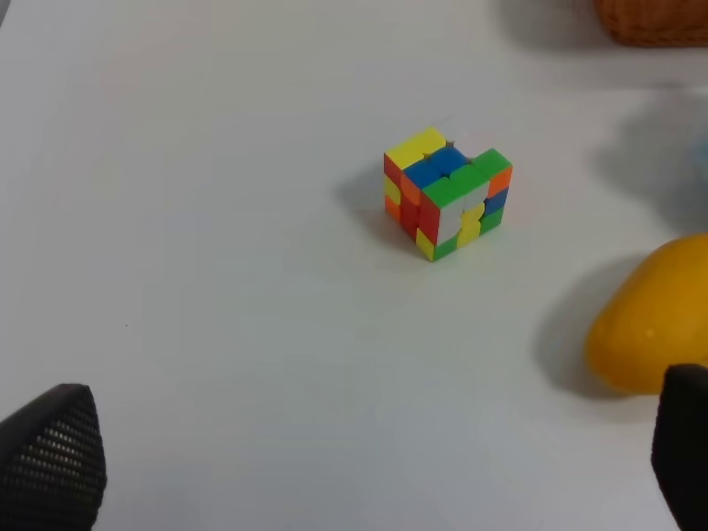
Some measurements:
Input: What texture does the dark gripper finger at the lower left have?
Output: A fine ridged, mesh-like texture
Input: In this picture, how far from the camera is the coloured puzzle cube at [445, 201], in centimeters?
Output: 30.4
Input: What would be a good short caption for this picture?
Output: Gripper's view of a tabletop with a few colourful objects
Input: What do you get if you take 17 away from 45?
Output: 28
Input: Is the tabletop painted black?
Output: No, the tabletop is a pale whitish grey.
